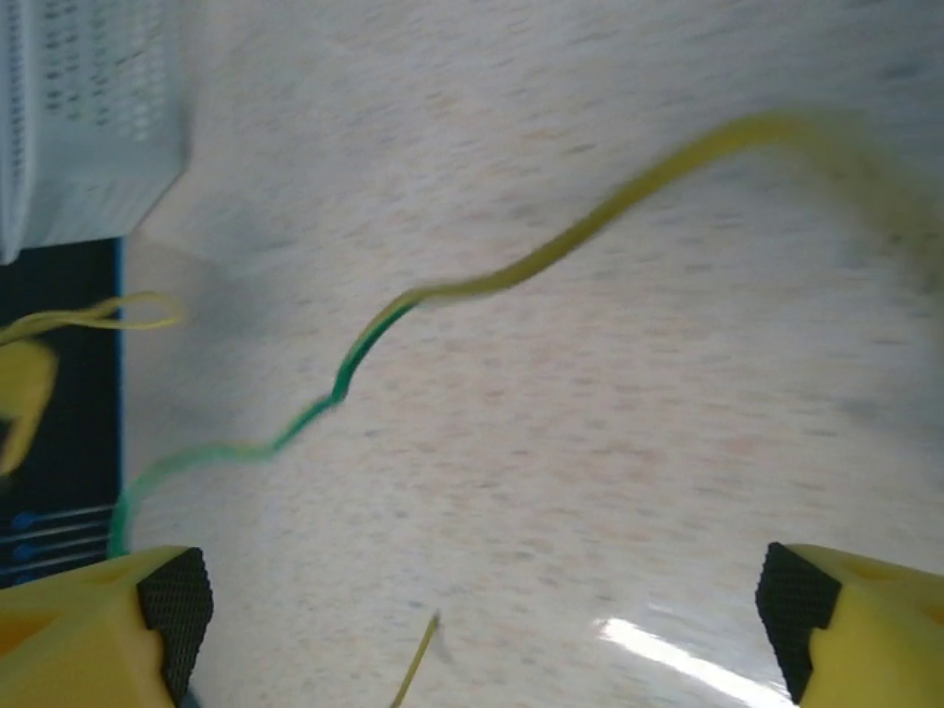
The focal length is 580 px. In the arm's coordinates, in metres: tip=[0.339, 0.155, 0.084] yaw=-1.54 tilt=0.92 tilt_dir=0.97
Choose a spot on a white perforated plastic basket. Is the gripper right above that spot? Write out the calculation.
White perforated plastic basket: pixel (93, 146)
Spot straight below the gripper: (702, 501)
Error right in the picture: about -0.393 m
Error up in the picture: about 0.193 m
Picture right, in the arm's axes = (cos(yaw), sin(yaw)) = (cos(-1.54), sin(-1.54)) = (0.031, -1.000)
Picture up, in the arm's axes = (-sin(yaw), cos(yaw)) = (1.000, 0.031)
Move = error right * picture right + error up * picture up = -0.393 * (0.031, -1.000) + 0.193 * (1.000, 0.031) = (0.181, 0.399) m
Target = tip + move = (0.339, 0.155) + (0.181, 0.399) = (0.520, 0.554) m
Length of the move = sqrt(0.181^2 + 0.399^2) = 0.438 m
Lined up (within 0.02 m)? 0.438 >= 0.02, so no
